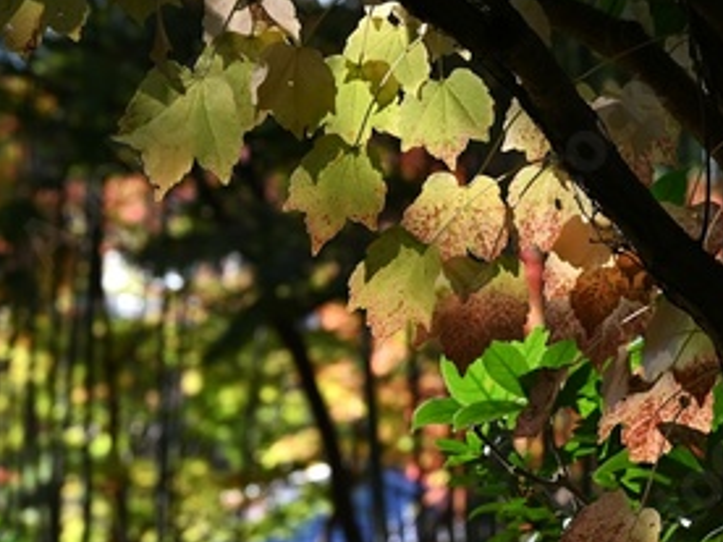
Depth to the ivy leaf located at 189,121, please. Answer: Approximately 7.8 ft
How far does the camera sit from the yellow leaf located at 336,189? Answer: Approximately 8.0 ft
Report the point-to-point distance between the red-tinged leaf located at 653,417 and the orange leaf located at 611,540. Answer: Approximately 0.4 ft
